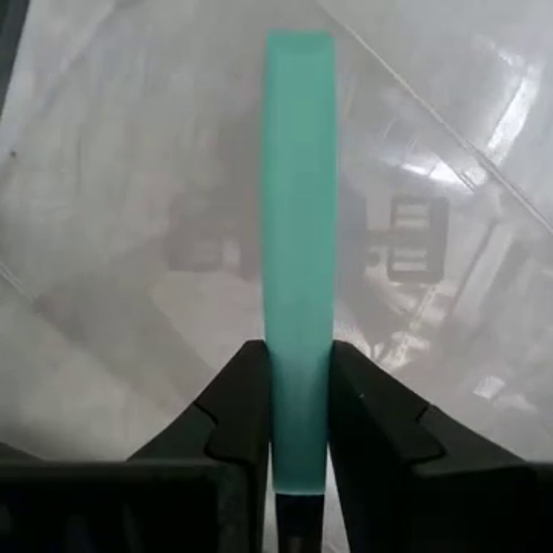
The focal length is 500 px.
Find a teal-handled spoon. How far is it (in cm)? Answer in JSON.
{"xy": [300, 200], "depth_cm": 9.3}
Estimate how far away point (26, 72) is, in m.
0.169
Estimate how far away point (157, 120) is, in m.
0.169
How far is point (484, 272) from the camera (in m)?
0.172
